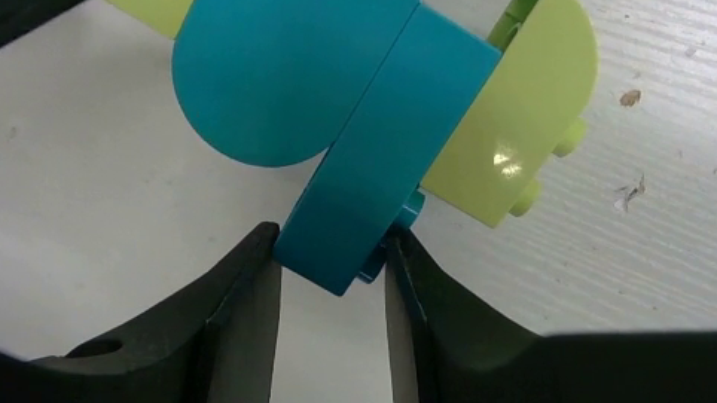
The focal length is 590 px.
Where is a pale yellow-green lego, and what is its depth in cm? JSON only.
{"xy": [521, 119], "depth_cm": 11.3}
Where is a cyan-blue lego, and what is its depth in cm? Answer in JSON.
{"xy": [310, 49], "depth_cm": 11.3}
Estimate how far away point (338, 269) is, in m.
0.125
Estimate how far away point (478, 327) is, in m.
0.080
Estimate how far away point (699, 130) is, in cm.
16.3
